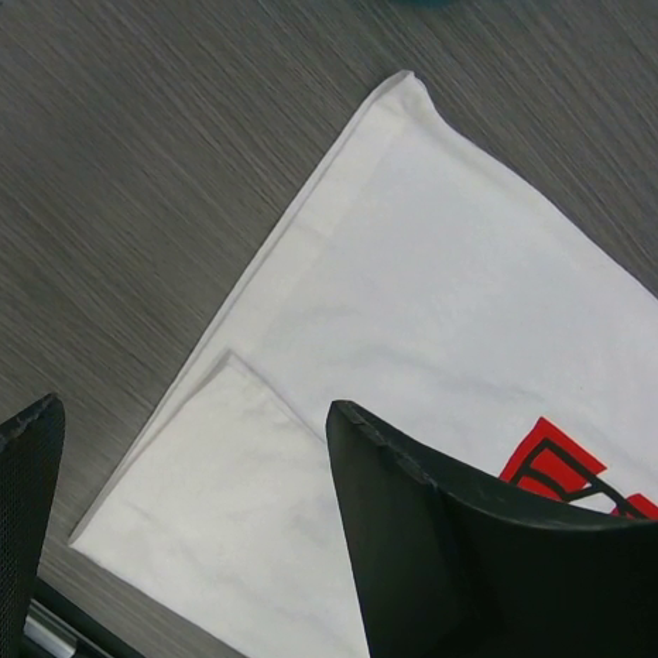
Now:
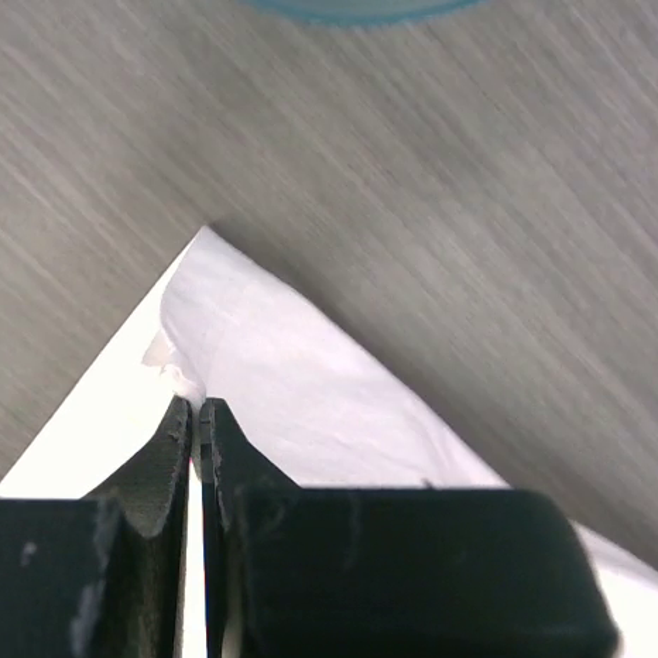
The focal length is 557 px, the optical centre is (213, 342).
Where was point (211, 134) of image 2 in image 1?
[333, 106]
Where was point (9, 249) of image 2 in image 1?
[185, 182]
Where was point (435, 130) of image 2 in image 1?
[461, 110]
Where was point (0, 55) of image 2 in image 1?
[196, 45]
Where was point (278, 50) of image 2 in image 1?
[372, 58]
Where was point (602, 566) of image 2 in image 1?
on the gripper
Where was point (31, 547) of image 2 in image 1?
on the gripper
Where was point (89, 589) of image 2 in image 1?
on the gripper
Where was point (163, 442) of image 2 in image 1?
on the gripper
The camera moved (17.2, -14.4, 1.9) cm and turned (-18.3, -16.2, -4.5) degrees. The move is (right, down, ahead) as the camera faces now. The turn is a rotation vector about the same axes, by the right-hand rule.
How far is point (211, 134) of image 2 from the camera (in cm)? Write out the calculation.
In image 1: (333, 106)
Lens distortion: small
Without the rotation = (333, 106) rotated by (18.3, 16.2, 4.5) degrees = (605, -180)
Disparity in x = 605 - 211 = 394 px
Pixels from centre = 605 - 213 = 392 px
Depth = (focal length × move right - pixels from centre × move ahead) / disparity = (557 × 17.2 - 392 × 1.9) / 394 = (9580.4 - 744.8) / 394 = 8835.6 / 394 = 22.4 cm
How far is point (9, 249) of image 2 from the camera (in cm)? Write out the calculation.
In image 1: (185, 182)
Lens distortion: small
Without the rotation = (185, 182) rotated by (18.3, 16.2, 4.5) degrees = (379, -44)
Disparity in x = 379 - 9 = 370 px
Pixels from centre = 379 - 213 = 166 px
Depth = (focal length × move right - pixels from centre × move ahead) / disparity = (557 × 17.2 - 166 × 1.9) / 370 = (9580.4 - 315.4) / 370 = 9265 / 370 = 25.0 cm
